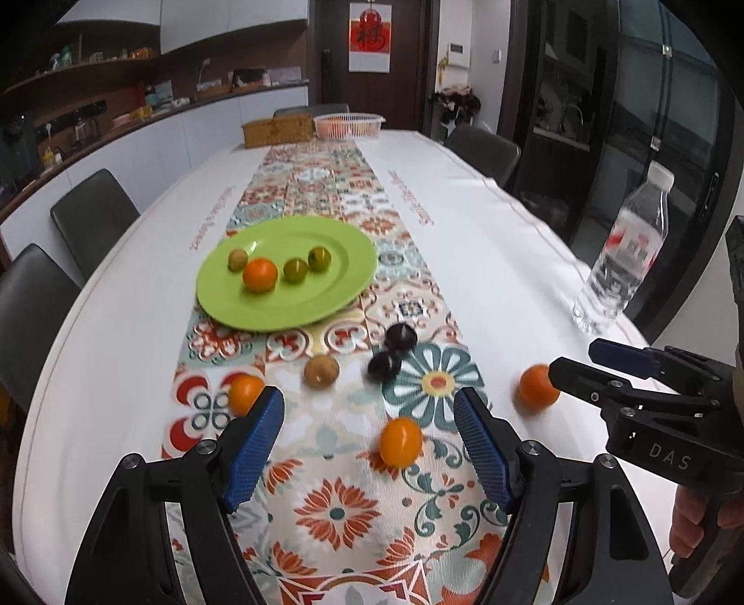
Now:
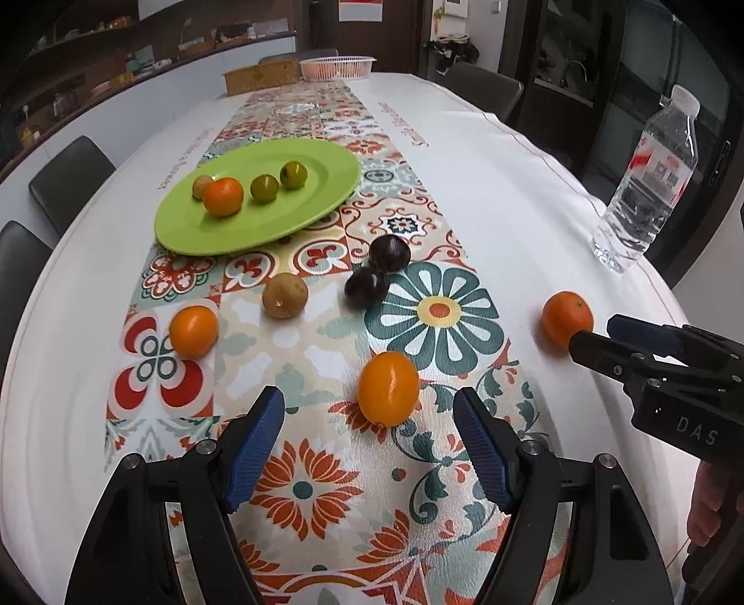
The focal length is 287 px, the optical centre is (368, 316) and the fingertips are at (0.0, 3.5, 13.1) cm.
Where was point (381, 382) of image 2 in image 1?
[396, 438]
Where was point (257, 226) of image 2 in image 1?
[291, 306]
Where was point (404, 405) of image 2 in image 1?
[412, 452]
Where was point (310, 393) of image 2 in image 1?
[342, 445]
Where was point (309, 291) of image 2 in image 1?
[340, 368]
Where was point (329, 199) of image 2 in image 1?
[351, 287]
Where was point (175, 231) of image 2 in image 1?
[217, 302]
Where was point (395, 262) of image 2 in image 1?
[406, 345]
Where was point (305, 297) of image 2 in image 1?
[337, 373]
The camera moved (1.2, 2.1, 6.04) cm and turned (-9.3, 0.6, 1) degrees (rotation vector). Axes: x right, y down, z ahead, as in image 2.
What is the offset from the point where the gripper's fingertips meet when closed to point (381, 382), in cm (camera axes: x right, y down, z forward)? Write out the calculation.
Same point in image 1: (396, 438)
Lens distortion: too large to triangulate
Depth ≈ 13.0 cm
Right of the camera = (x − centre x) × depth / focal length = (381 − 368) × 13.0 / 287 = 0.6 cm
Down from the camera = (y − centre y) × depth / focal length = (382 − 316) × 13.0 / 287 = 3.0 cm
Offset = (right, down, depth) − fingertips = (0.6, 3.0, 13.0) − (0.0, 3.5, 13.1) = (0.6, -0.5, -0.1) cm
Is that point where the fingertips would close? yes
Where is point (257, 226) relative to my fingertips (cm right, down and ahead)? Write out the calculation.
Same point in image 1: (291, 306)
Lens distortion: too large to triangulate
Depth ≈ 22.5 cm
Right of the camera ≈ -9.6 cm
Down from the camera ≈ -7.7 cm
Offset = (right, down, depth) − fingertips = (-9.6, -7.7, 22.5) − (0.0, 3.5, 13.1) = (-9.6, -11.2, 9.4) cm
Is that point where the fingertips would close? no
